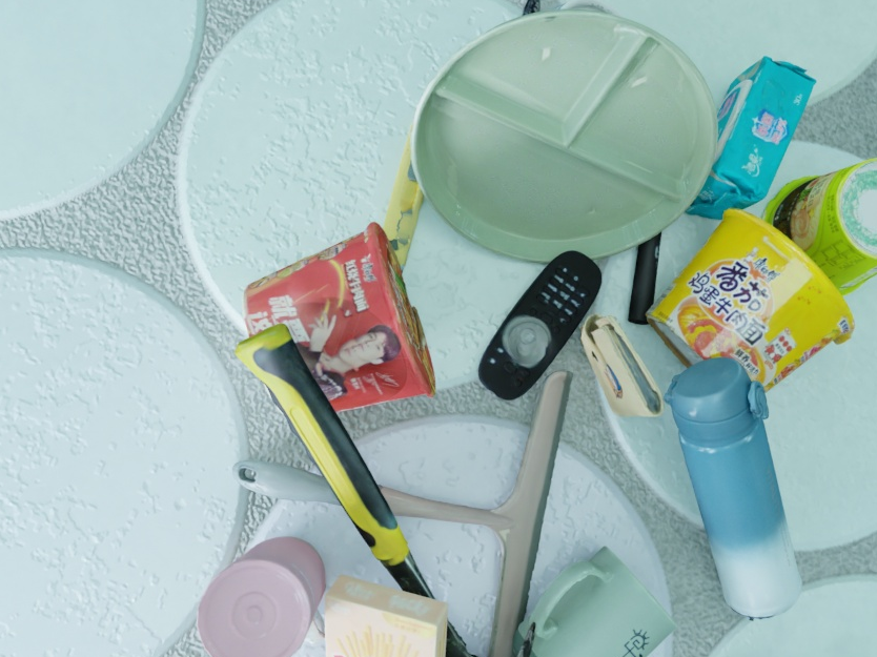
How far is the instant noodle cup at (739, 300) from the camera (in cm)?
76.5
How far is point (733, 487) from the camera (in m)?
0.691
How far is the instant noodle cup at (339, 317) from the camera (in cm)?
71.6
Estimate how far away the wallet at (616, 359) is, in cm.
75.0
